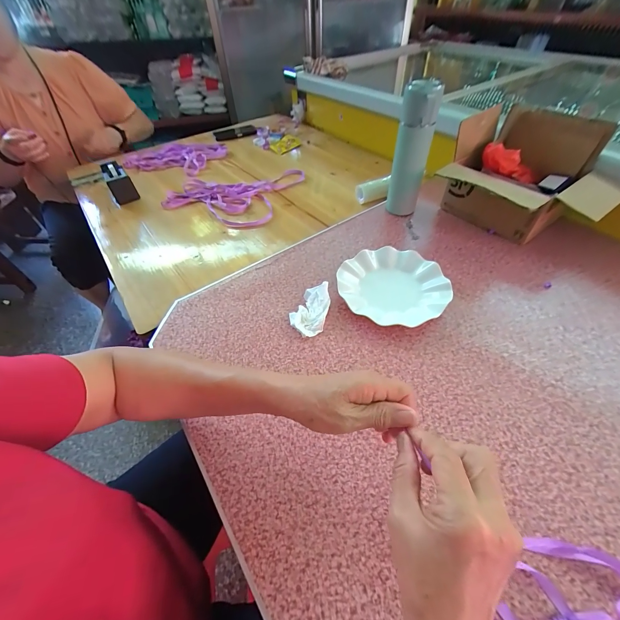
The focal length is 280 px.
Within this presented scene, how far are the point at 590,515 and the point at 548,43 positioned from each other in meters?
1.960

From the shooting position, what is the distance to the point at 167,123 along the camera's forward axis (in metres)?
2.168

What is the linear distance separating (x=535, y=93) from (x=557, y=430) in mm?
1573

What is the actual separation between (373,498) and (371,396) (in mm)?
137

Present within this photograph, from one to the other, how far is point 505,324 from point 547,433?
16.5cm

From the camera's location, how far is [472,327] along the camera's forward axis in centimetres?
44.9

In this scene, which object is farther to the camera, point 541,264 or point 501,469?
point 541,264

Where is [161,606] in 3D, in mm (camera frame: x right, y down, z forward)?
(-138, 275, 263)

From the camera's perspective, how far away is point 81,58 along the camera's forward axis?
1.075m

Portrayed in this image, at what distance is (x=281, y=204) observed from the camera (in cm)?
75.9

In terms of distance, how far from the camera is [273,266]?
0.566 metres

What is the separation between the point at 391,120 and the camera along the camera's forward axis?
38.97 inches

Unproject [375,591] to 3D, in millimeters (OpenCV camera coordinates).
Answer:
(61, 263, 265)

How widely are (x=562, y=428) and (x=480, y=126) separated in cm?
54.3

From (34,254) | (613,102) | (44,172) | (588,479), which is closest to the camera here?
(588,479)

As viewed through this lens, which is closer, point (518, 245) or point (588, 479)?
point (588, 479)

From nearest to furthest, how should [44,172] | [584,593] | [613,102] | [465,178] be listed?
[584,593]
[465,178]
[44,172]
[613,102]

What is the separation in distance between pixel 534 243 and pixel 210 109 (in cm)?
226.2

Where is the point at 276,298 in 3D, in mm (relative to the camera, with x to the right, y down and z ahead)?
(-60, -20, 514)

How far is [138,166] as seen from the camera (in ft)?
3.158

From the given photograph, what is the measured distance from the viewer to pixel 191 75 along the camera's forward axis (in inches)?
73.56

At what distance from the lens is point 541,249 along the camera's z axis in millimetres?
550

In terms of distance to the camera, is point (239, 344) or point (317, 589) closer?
point (317, 589)
